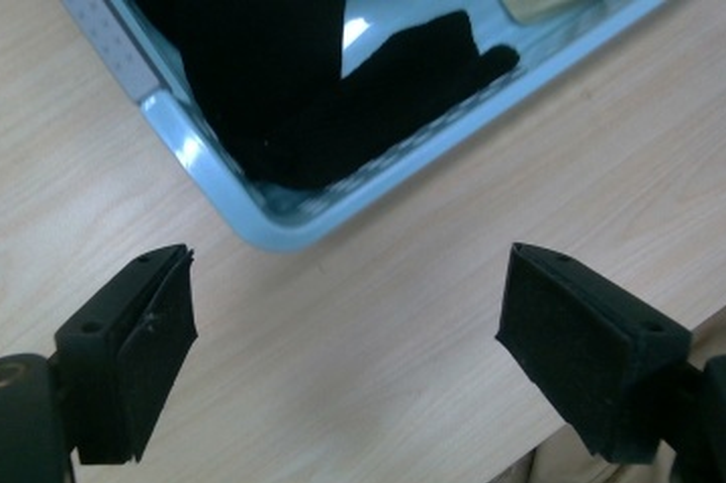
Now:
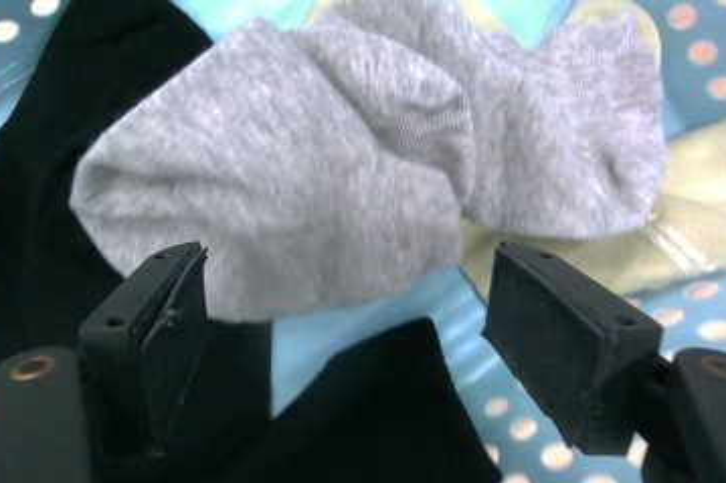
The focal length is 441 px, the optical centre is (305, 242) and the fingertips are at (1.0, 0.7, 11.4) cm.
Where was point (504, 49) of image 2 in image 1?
out of view
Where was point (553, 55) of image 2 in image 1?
out of view
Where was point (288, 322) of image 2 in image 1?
[356, 6]
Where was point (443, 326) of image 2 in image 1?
[474, 18]
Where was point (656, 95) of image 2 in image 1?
out of view
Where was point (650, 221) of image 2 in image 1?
out of view
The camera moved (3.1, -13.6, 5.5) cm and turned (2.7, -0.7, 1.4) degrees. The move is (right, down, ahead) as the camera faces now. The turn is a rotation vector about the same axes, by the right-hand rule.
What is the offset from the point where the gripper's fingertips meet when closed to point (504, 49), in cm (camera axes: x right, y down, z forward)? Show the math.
In image 1: out of view, so can't triangulate
Estimated depth: about 13.2 cm
Right of the camera = (x - centre x) * depth / focal length = (504 - 305) * 13.2 / 441 = 6.0 cm
Down from the camera = (y - centre y) * depth / focal length = (49 - 242) * 13.2 / 441 = -5.8 cm
Offset = (right, down, depth) - fingertips = (6.0, -5.8, 13.2) - (1.0, 0.7, 11.4) = (5.0, -6.5, 1.8) cm
If I closed now, would that point be between the fingertips? no
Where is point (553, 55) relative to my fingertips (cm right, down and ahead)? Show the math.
In image 1: out of view, so can't triangulate
Estimated depth: about 13.4 cm
Right of the camera = (x - centre x) * depth / focal length = (553 - 305) * 13.4 / 441 = 7.5 cm
Down from the camera = (y - centre y) * depth / focal length = (55 - 242) * 13.4 / 441 = -5.7 cm
Offset = (right, down, depth) - fingertips = (7.5, -5.7, 13.4) - (1.0, 0.7, 11.4) = (6.5, -6.4, 2.0) cm
If I closed now, would that point be between the fingertips? no
